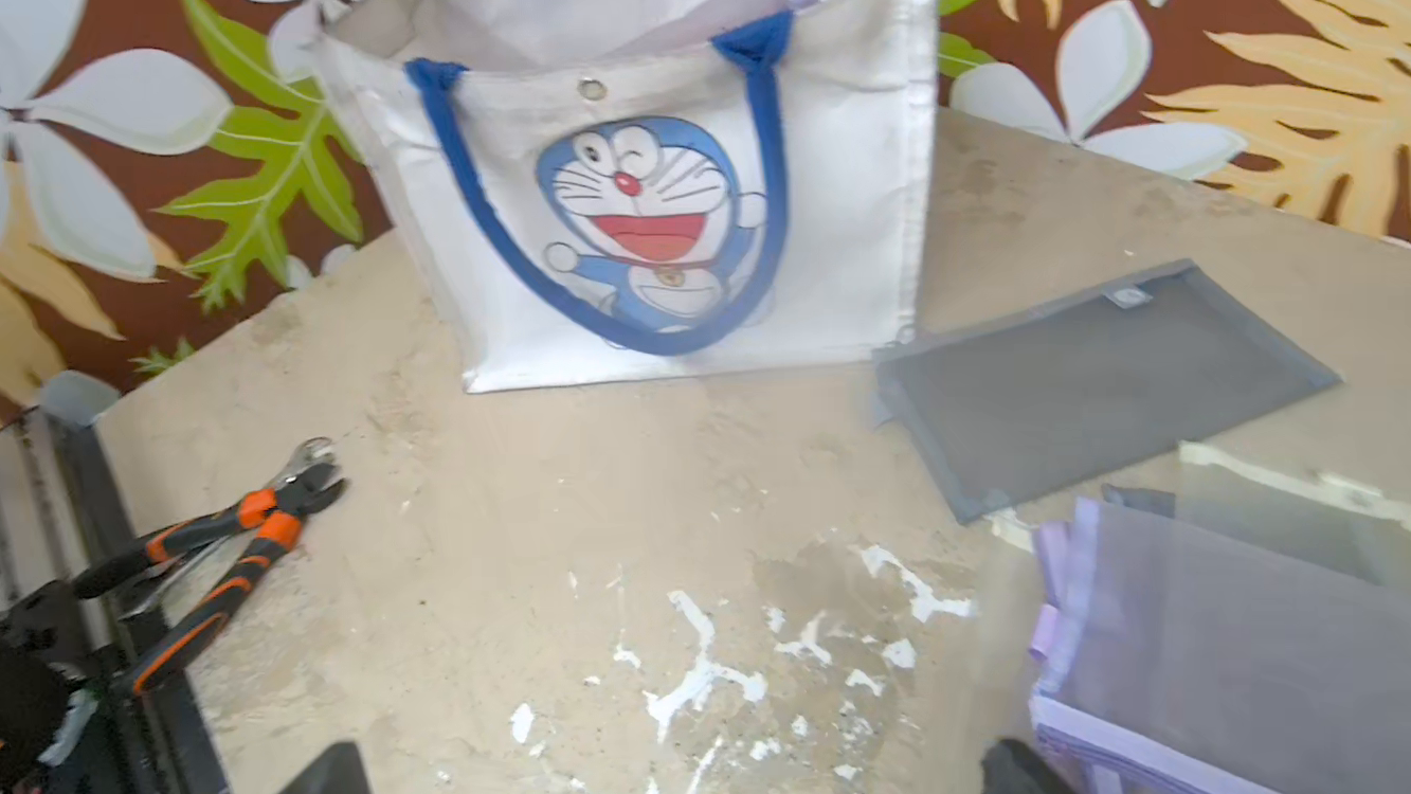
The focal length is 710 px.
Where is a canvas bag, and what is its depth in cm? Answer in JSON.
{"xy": [727, 257], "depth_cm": 42.6}
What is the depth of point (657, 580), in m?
0.398
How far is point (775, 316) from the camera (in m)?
0.468
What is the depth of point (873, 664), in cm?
35.0
